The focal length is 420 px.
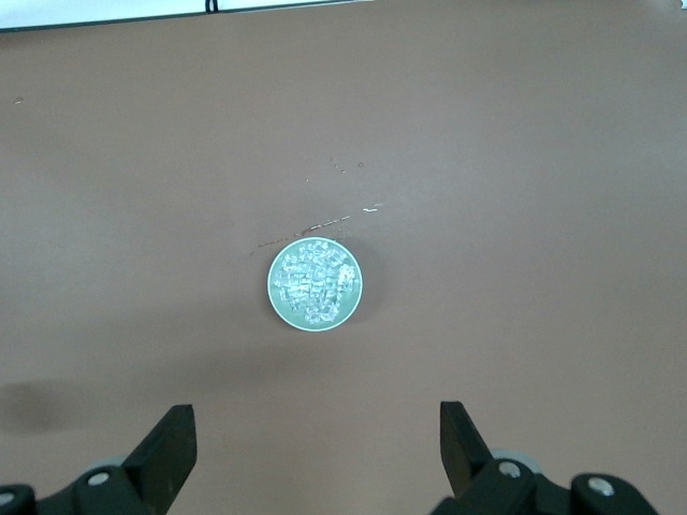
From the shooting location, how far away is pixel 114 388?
2.099ft

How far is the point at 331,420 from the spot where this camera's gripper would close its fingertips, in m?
0.53

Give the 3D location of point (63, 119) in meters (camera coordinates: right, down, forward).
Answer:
(-0.423, -0.210, 0.617)

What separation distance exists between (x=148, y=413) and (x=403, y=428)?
15.76 inches

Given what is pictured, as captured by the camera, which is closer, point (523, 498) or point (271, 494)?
point (523, 498)

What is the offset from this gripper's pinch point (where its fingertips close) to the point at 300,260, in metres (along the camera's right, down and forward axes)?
(-0.056, -0.058, 0.446)

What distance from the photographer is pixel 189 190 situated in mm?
629

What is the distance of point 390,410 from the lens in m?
0.66

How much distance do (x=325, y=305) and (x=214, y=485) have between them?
34.4cm

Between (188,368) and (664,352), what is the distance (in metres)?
0.77

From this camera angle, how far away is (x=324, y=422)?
0.66 m

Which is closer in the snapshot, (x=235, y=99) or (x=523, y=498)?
(x=523, y=498)

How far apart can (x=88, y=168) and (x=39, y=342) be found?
27.8 cm

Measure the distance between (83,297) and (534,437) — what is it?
74.6 centimetres

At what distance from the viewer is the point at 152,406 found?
643mm

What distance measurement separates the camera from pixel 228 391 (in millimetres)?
646

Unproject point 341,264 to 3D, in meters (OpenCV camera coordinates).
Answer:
(-0.006, 0.008, 0.609)

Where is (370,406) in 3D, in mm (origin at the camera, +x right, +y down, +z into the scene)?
(40, 233, 656)

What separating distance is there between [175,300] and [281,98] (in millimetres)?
350

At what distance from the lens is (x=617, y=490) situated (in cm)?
9.2

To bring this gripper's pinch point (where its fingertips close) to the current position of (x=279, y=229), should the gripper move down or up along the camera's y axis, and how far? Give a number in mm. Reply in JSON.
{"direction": "up", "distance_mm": 106}

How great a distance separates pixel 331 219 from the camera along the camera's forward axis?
25.19 inches

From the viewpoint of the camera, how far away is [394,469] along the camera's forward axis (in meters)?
0.66

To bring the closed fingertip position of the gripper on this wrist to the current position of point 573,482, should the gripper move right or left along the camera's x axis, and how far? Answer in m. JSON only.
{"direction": "right", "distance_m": 0.066}
